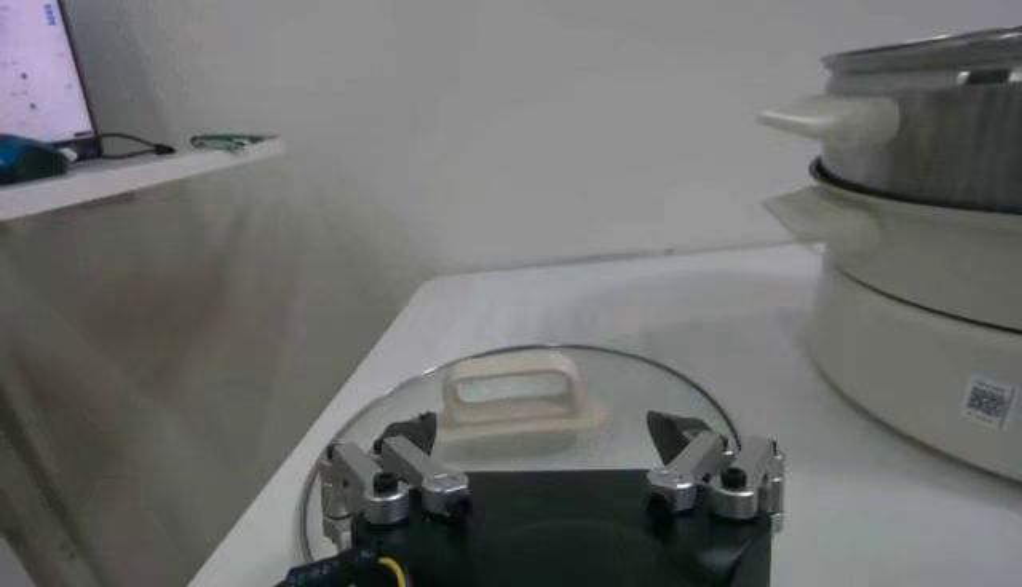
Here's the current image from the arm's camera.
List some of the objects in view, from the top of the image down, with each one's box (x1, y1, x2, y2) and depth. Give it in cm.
1. metal steamer pot: [760, 27, 1022, 214]; 24.5 cm
2. glass pot lid: [822, 27, 1022, 73]; 22.2 cm
3. white wall shelf: [0, 139, 284, 222]; 37.3 cm
4. white electric cooking pot: [765, 163, 1022, 332]; 25.2 cm
5. glass pot lid: [302, 346, 738, 557]; 32.4 cm

